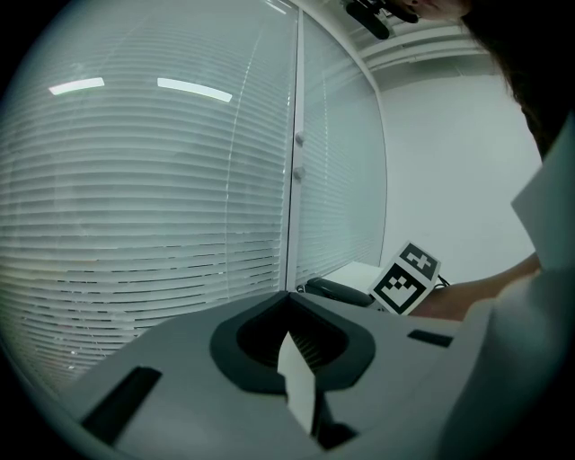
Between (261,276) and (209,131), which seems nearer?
(209,131)

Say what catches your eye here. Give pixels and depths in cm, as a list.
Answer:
- handset (338, 291): 26.5 cm

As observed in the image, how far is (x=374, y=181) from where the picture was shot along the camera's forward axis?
755 mm

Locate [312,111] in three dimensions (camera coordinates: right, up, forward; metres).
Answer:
(0.082, 0.397, 0.370)

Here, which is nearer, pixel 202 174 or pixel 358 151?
pixel 202 174

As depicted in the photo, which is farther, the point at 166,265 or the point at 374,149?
the point at 374,149

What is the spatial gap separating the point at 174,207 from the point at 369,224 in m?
0.890

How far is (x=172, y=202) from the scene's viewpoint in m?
0.198

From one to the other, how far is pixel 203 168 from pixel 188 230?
12.3 cm

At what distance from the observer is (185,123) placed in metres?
0.182

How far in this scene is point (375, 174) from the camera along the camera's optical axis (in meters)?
0.771

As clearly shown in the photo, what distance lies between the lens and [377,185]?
799 mm

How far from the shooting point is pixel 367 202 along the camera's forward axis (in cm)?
69.3

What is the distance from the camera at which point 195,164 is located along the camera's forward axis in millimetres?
214

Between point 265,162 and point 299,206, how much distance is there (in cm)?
14.5

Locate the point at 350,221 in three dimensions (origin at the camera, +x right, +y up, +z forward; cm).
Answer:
(28.8, 3.5, 58.9)

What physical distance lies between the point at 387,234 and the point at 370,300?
3.287 ft

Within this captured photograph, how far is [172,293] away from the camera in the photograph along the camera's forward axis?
20.8 centimetres
